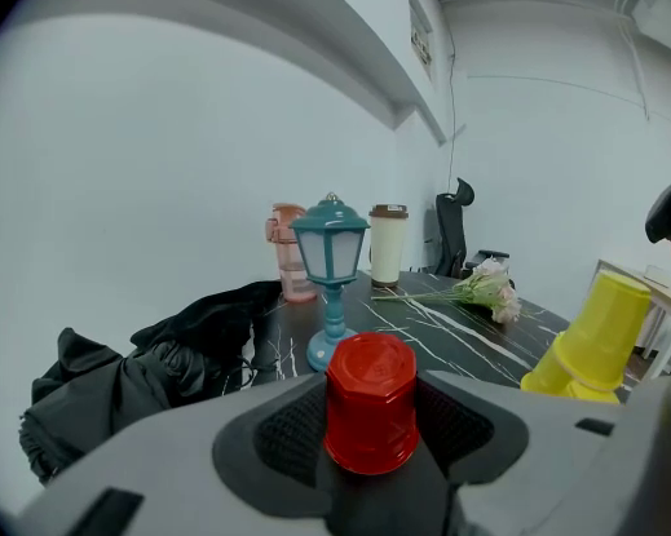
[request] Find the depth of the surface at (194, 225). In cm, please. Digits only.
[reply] 35.7
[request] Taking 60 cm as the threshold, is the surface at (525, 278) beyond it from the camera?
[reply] Yes.
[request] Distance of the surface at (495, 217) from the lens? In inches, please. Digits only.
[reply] 46.4
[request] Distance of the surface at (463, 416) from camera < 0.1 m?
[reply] Yes.
